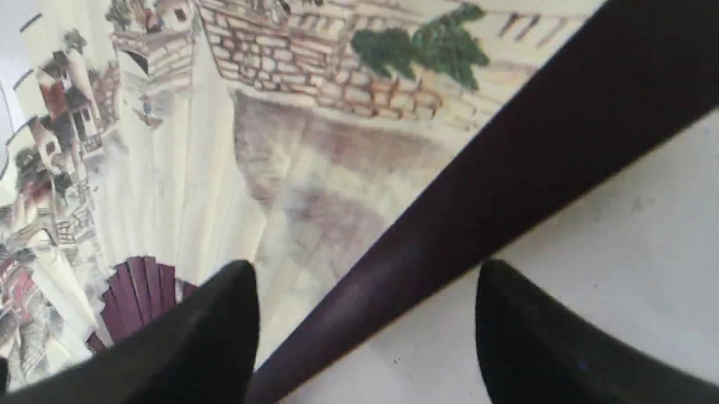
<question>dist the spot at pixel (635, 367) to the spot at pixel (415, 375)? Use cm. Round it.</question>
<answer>Straight line: 12 cm.</answer>
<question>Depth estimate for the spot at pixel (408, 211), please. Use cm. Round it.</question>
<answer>Somewhere near 16 cm.</answer>
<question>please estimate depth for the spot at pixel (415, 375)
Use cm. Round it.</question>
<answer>Close to 18 cm.</answer>
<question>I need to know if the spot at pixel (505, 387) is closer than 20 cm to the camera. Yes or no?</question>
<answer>yes</answer>
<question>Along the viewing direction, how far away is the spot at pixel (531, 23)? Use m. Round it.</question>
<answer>Roughly 0.12 m from the viewpoint.</answer>
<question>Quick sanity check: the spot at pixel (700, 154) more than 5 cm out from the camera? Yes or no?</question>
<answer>yes</answer>
